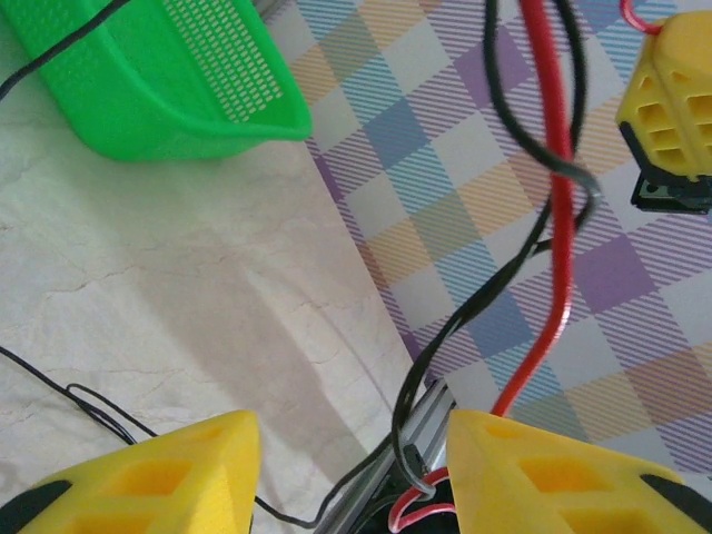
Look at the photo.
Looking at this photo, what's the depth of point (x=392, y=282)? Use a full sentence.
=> The picture puts point (x=392, y=282) at a depth of 29.6 in.
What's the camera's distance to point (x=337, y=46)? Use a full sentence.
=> The distance between the camera and point (x=337, y=46) comes out to 29.6 in.
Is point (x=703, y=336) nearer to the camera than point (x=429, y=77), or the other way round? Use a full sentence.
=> Weighing point (x=429, y=77) against point (x=703, y=336) for camera distance, the nearer is point (x=703, y=336).
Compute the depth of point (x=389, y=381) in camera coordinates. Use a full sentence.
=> Looking through the camera, point (x=389, y=381) is about 22.5 in away.
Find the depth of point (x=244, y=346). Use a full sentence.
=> From the lens, point (x=244, y=346) is about 15.0 in away.
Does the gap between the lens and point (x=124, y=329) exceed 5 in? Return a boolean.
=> True
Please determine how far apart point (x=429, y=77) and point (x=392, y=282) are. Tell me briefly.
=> Straight-line distance, point (x=429, y=77) to point (x=392, y=282): 13.3 in.
